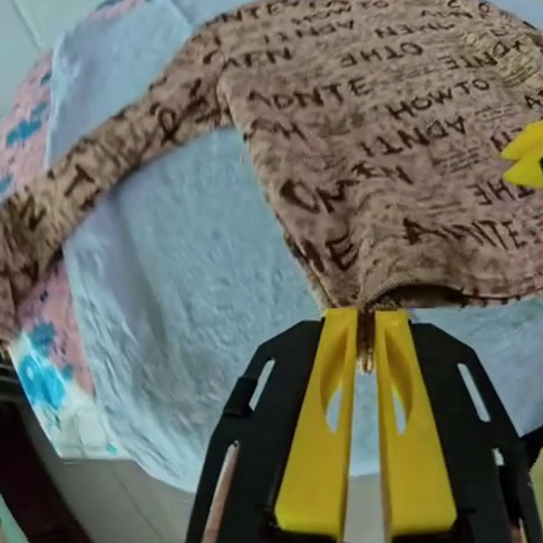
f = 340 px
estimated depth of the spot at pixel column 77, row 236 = 43.6 cm
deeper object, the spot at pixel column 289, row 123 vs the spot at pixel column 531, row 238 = The spot at pixel column 289, row 123
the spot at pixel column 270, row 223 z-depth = 41.7 cm
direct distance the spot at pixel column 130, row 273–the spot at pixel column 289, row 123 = 28.0 cm
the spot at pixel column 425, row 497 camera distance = 5.4 cm
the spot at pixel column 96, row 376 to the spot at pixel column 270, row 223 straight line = 26.9 cm
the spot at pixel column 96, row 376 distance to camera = 35.8 cm
